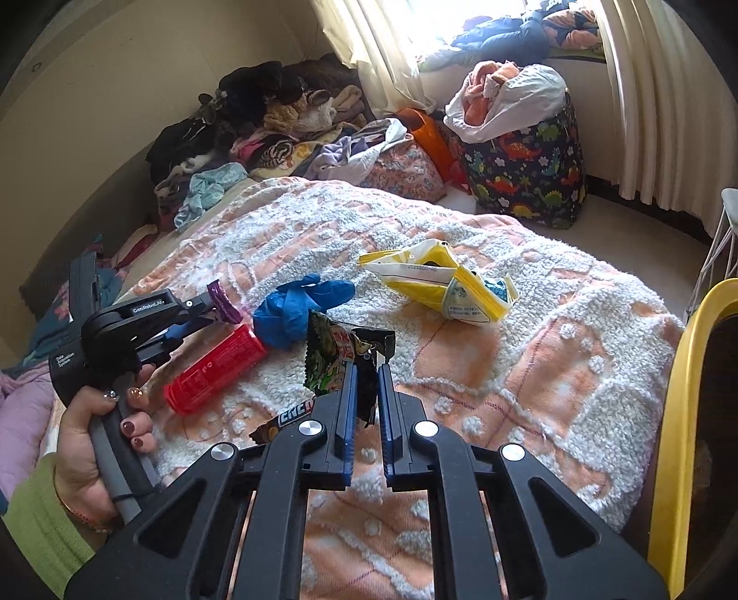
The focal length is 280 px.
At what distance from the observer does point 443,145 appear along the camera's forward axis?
129.2 centimetres

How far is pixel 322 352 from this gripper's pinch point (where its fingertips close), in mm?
31

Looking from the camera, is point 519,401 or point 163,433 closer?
point 519,401

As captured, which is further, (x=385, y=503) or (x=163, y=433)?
(x=163, y=433)

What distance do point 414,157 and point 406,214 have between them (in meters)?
1.092

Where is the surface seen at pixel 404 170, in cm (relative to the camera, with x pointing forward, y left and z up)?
(115.4, -16.7, 59.1)

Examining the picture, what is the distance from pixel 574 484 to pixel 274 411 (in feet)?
0.606

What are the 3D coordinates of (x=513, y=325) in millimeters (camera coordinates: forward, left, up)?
(159, -91, -14)

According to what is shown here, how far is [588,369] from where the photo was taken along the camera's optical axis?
12.0cm

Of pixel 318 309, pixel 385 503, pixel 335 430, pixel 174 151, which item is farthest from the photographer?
pixel 174 151

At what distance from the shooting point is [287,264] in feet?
0.894

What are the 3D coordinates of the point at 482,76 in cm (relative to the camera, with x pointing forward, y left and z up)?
(67.8, -39.7, 77.8)

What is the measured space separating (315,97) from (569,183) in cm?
132.1

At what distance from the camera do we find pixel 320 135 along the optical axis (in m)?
1.387

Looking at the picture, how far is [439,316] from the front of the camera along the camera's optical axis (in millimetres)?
184

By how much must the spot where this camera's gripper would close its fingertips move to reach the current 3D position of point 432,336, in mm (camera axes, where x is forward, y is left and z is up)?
(46, -40, 15)

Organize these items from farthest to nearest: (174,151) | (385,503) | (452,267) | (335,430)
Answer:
(174,151) > (452,267) > (385,503) > (335,430)

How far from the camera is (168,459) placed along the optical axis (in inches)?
6.23

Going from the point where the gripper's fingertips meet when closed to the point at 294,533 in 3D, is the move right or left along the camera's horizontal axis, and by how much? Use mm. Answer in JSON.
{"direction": "left", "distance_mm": 17}

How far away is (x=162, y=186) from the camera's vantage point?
3.766ft

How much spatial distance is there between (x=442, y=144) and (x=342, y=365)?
4.922 ft

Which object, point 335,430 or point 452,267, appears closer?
point 335,430

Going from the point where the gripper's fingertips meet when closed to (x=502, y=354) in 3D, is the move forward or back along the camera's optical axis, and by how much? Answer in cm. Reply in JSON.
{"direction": "forward", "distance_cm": 2.0}

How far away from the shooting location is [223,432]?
0.173 meters

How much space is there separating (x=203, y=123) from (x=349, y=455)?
1.814 meters

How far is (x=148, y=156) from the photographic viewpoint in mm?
1168

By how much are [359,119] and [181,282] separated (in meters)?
1.496
